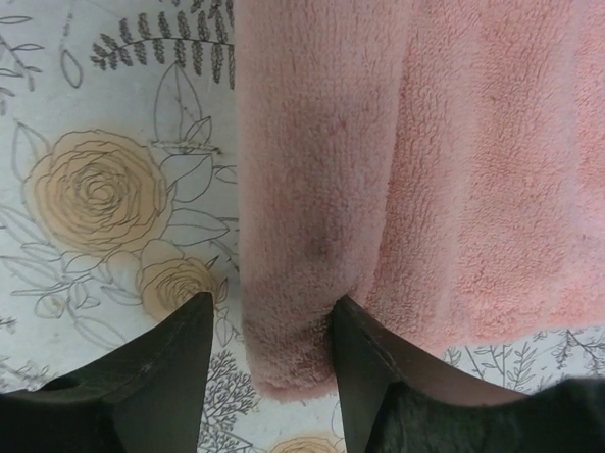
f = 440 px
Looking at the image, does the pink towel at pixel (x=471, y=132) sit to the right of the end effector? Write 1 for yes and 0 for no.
1
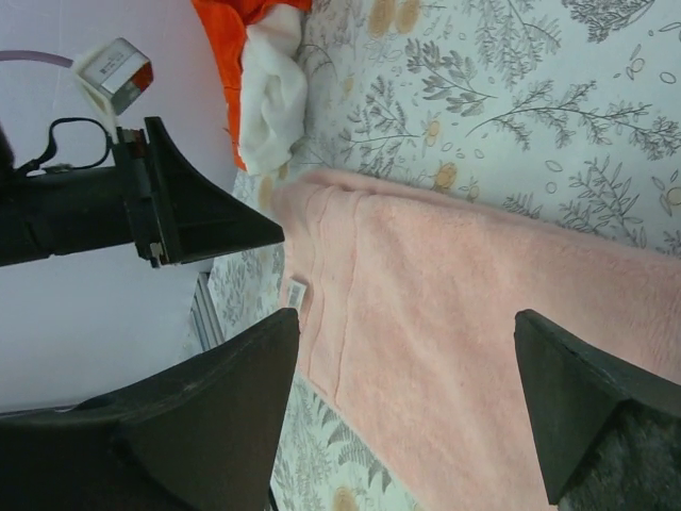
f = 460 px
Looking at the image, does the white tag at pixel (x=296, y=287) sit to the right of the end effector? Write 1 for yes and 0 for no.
0
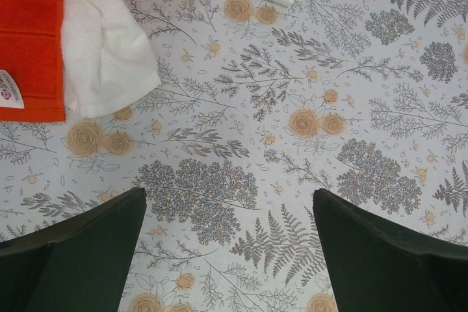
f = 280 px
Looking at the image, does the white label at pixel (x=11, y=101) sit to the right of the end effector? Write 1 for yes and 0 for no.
0
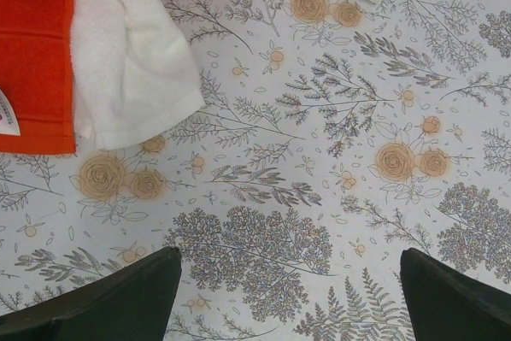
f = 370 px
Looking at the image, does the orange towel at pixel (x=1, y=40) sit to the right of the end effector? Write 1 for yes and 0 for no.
0
